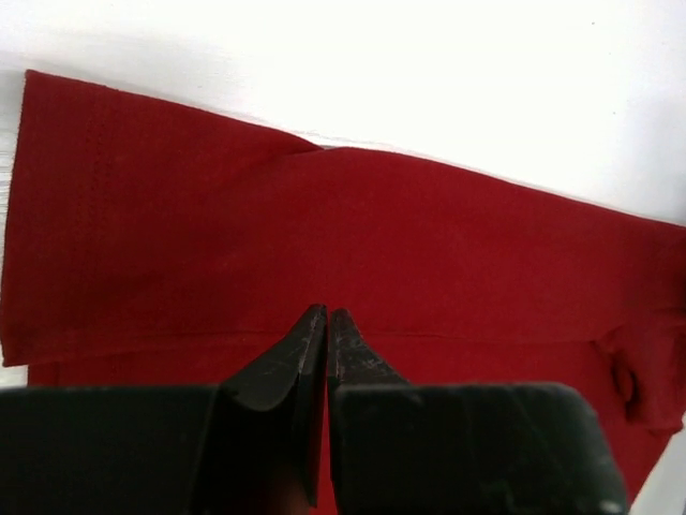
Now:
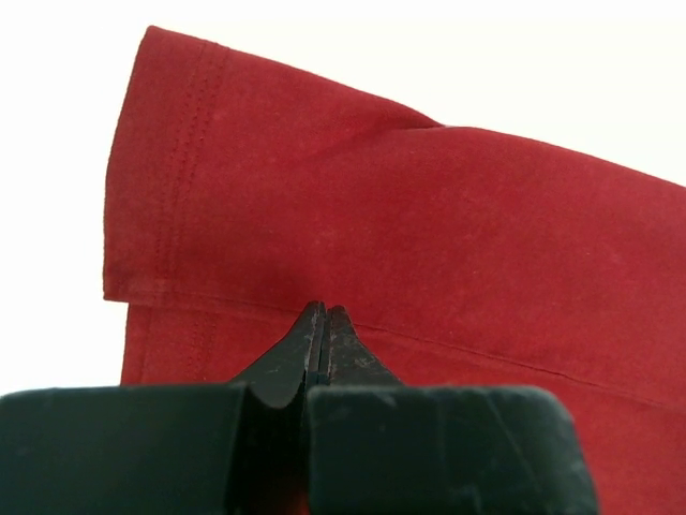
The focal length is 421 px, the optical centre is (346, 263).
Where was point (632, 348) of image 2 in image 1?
[479, 301]
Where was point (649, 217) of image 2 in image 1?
[475, 201]
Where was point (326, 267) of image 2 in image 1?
[240, 285]
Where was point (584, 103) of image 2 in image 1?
[422, 120]
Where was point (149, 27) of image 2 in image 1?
[28, 72]
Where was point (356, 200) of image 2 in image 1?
[259, 220]
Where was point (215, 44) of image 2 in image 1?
[105, 87]
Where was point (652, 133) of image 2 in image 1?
[468, 139]
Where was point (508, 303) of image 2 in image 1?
[391, 285]
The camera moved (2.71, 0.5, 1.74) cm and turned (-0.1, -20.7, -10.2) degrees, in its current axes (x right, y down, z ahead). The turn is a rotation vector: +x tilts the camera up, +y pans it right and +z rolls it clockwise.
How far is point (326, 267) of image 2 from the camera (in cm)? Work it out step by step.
Same point in image 1: (240, 285)
Lens distortion: small
Without the rotation = (240, 285) rotated by (0.1, 20.7, 10.2) degrees = (392, 278)
Parallax in x = 392 − 326 = 66 px
Pixels from centre = 392 − 346 = 46 px
Depth = (focal length × move right − pixels from centre × move ahead) ÷ parallax = (421 × 2.71 − 46 × 1.74) ÷ 66 = (1140.91 − 80.04) ÷ 66 = 1060.87 ÷ 66 = 16.1 cm
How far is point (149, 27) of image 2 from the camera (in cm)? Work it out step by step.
Same point in image 1: (28, 72)
Lens distortion: small
Without the rotation = (28, 72) rotated by (0.1, 20.7, 10.2) degrees = (252, 69)
Parallax in x = 252 − 149 = 103 px
Pixels from centre = 252 − 346 = -94 px
Depth = (focal length × move right − pixels from centre × move ahead) ÷ parallax = (421 × 2.71 − (-94) × 1.74) ÷ 103 = (1140.91 − (-163.56)) ÷ 103 = 1304.47 ÷ 103 = 12.7 cm
